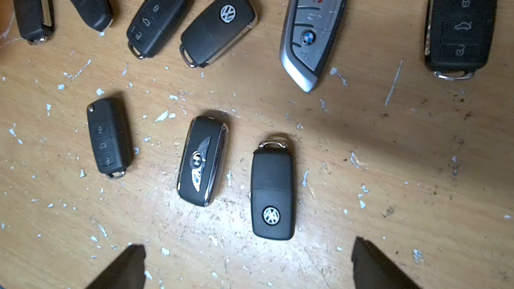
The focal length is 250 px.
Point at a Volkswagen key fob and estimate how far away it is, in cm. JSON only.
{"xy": [272, 195], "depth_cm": 18.1}
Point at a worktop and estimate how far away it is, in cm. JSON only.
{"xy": [421, 183], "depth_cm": 17.2}
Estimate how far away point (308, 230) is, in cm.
19.2
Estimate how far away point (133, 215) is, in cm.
23.3
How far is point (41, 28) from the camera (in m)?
0.24
